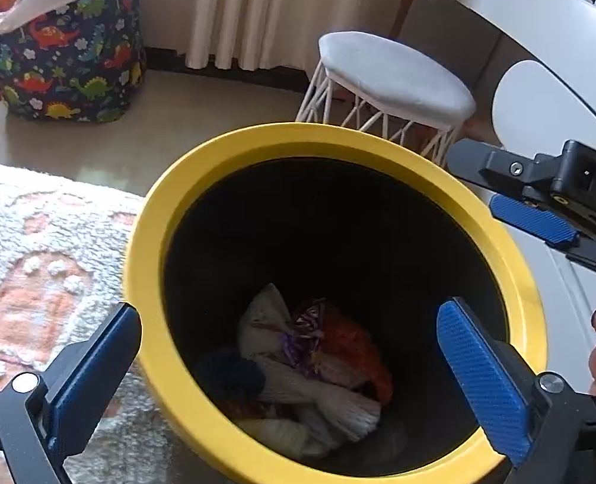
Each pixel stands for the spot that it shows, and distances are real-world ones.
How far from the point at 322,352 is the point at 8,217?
301mm

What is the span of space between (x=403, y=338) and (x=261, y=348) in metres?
0.14

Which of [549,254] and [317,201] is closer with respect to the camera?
[317,201]

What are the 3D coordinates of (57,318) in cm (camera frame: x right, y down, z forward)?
(-12.8, 4.5, 16.3)

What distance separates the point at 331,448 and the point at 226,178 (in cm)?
28.2

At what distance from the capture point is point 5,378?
0.13 m

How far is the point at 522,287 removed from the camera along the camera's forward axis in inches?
8.99

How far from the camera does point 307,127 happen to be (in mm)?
279

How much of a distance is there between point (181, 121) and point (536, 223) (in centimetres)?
109.3

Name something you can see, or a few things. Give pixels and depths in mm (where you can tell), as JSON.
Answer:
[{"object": "dinosaur-print bag", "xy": [72, 62], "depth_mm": 759}, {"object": "white dressing table", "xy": [552, 15], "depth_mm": 416}, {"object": "white wire-legged stool", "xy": [398, 80]}]

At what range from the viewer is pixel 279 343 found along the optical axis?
14.20 inches

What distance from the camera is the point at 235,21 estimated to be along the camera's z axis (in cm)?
97.9

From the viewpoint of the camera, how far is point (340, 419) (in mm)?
328

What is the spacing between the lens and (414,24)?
1053 millimetres

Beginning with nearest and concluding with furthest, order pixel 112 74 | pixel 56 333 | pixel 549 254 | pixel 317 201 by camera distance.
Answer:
pixel 56 333
pixel 317 201
pixel 549 254
pixel 112 74

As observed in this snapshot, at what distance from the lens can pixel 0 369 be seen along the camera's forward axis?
0.428 ft

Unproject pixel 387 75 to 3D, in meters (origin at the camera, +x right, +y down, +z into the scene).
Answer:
(0.169, -0.305, 0.614)

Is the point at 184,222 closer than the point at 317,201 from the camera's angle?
Yes
